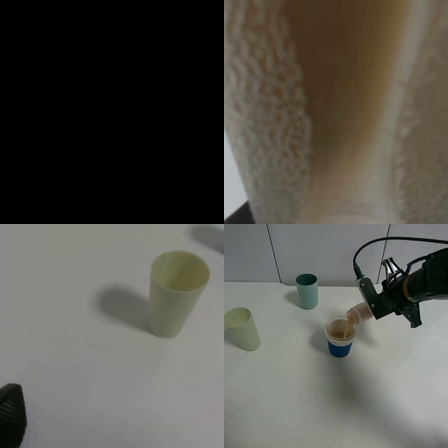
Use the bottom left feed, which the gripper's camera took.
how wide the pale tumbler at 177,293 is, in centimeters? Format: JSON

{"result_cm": 5.7}

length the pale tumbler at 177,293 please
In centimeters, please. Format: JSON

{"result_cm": 11.0}

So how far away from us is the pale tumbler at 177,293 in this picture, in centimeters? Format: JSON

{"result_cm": 29.2}

